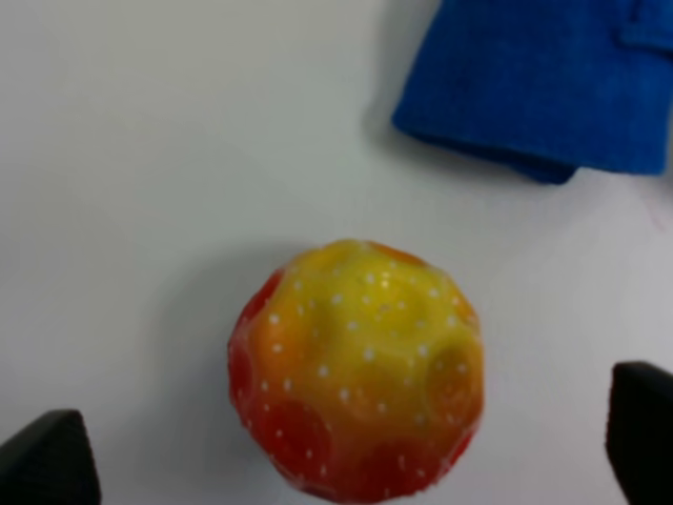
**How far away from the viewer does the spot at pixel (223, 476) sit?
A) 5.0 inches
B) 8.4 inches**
B

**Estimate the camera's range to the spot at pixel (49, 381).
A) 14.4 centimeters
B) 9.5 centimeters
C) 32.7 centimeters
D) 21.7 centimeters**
D

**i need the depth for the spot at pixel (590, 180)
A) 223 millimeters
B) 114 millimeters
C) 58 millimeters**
A

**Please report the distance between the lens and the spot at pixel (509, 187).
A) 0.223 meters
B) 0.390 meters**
A

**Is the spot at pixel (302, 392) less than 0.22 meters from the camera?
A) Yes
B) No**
A

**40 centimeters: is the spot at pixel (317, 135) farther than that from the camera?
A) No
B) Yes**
A

